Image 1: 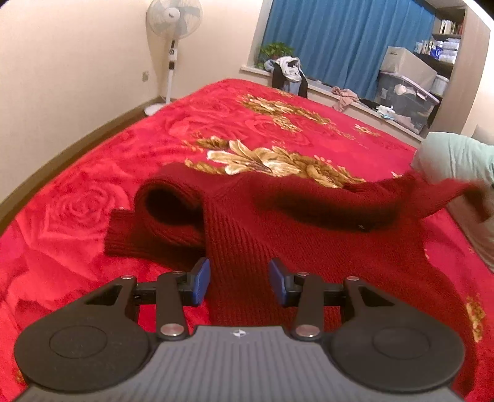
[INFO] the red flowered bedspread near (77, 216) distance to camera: 28.0 cm
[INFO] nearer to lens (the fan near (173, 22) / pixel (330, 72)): the fan near (173, 22)
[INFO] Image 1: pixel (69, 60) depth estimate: 81.8 cm
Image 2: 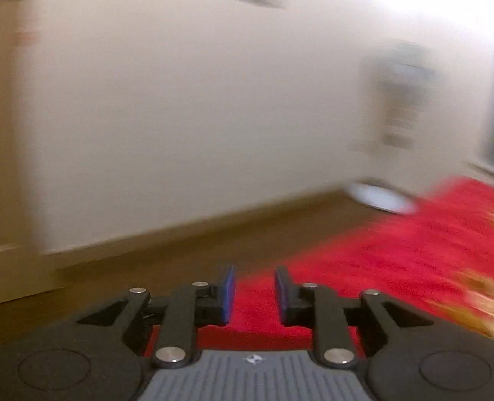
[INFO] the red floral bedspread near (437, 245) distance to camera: 49.7 cm
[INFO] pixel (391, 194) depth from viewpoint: 187.0 cm
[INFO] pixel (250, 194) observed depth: 140.0 cm
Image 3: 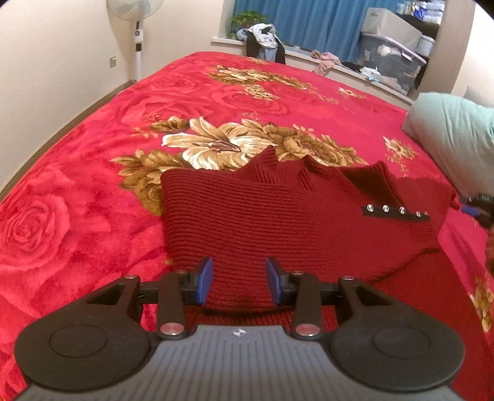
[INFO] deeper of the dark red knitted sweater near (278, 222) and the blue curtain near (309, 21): the blue curtain
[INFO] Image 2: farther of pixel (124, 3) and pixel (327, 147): pixel (327, 147)
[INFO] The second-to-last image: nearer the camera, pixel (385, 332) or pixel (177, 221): pixel (385, 332)
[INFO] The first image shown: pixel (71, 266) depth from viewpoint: 22.0 cm
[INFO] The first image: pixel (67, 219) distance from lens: 27.0 cm
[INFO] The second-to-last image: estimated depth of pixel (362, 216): 165.7 cm
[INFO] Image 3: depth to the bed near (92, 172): 30.5 cm
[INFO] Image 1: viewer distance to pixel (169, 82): 167.4 cm
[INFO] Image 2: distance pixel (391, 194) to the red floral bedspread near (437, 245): 151.9 cm
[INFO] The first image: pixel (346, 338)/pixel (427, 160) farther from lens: pixel (427, 160)
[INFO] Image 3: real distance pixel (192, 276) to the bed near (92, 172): 30.6 cm
